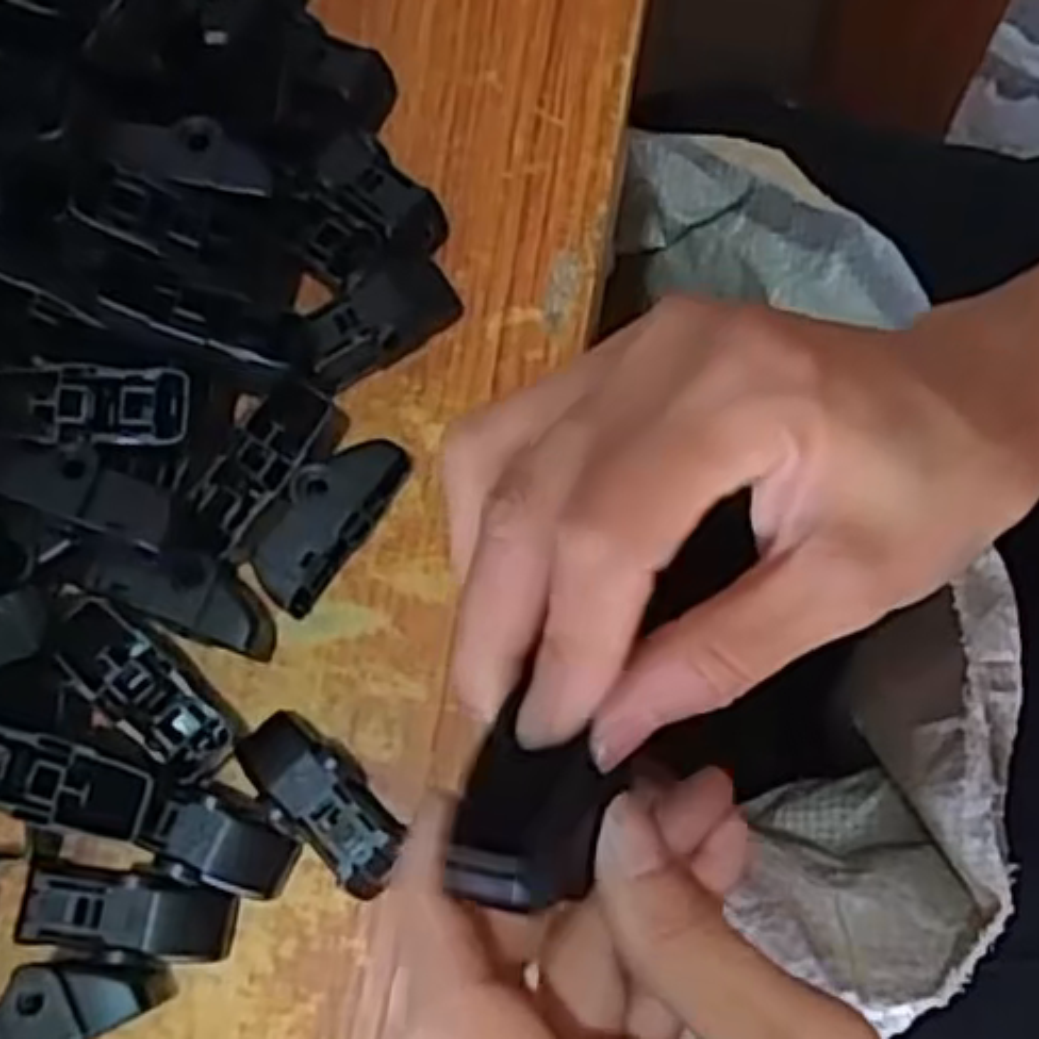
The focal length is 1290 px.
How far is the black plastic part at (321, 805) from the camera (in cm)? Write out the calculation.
Edges: (245, 735), (382, 890)
Actual size ≈ 4.7 cm
Size in pixels = sqrt((382 - 245)^2 + (890 - 735)^2) = 207 px
Depth = focal length * actual size / size in pixels = 1290 * 4.7 / 207 = 29.3 cm
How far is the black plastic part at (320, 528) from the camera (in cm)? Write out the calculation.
Edges: (384, 439), (268, 597)
Actual size ≈ 4.8 cm
Size in pixels = sqrt((384 - 268)^2 + (597 - 439)^2) = 196 px
Depth = focal length * actual size / size in pixels = 1290 * 4.8 / 196 = 31.6 cm
